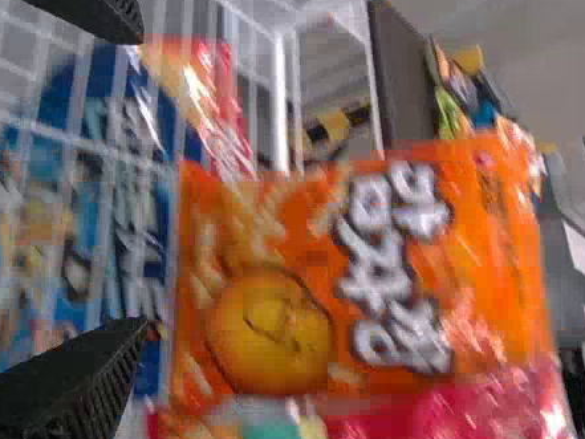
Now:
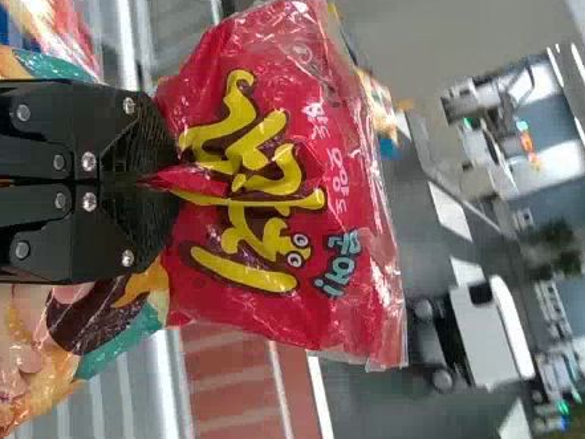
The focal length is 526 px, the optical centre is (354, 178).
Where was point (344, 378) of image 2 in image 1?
hidden
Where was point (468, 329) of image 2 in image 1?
out of view
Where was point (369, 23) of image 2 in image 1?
[515, 64]
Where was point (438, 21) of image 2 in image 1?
out of view
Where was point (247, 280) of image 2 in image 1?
out of view
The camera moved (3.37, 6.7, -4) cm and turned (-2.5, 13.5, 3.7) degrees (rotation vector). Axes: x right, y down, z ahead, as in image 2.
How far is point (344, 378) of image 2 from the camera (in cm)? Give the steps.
Match in image 1: hidden, so can't triangulate
Depth by eye ~ 270.2 cm
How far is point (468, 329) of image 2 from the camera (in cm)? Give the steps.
Match in image 1: out of view, so can't triangulate
Depth by eye ~ 370.2 cm
